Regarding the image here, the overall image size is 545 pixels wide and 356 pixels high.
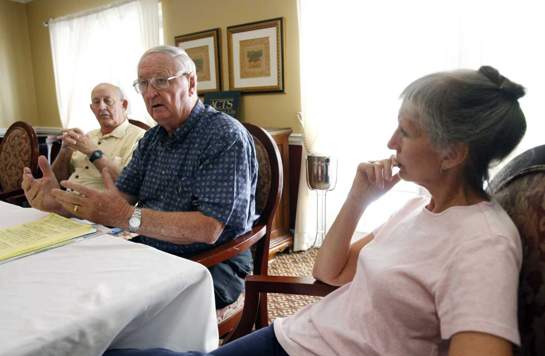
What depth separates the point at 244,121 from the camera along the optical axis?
372 cm

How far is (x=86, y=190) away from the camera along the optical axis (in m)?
1.26

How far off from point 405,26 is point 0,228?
256cm

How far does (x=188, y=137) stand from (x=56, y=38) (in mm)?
4712

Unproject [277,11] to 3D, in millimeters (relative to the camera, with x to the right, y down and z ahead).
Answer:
(41, -1419, 3279)

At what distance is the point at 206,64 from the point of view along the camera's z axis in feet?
12.5

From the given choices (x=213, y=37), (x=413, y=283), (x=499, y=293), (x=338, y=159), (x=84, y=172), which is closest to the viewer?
(x=499, y=293)

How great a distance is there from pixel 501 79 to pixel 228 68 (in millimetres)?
3172

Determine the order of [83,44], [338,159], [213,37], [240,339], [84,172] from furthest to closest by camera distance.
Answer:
[83,44], [213,37], [338,159], [84,172], [240,339]

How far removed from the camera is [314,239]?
336cm

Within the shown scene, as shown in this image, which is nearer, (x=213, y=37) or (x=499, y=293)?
(x=499, y=293)

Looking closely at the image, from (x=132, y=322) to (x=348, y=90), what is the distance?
2466mm

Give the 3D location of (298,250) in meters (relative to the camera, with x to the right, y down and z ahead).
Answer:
(0.22, 0.62, 3.30)

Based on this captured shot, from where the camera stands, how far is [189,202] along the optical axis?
147cm

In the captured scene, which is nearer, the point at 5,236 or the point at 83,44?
the point at 5,236

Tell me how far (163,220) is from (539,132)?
6.80 ft

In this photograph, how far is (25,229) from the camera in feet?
3.94

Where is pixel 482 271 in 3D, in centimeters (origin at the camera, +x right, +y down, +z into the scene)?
(36, 16, 67)

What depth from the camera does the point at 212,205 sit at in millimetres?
1331

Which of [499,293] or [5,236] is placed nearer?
[499,293]

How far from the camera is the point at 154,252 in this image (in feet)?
3.29

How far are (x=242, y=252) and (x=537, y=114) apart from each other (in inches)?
72.0

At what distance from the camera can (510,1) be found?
2170mm
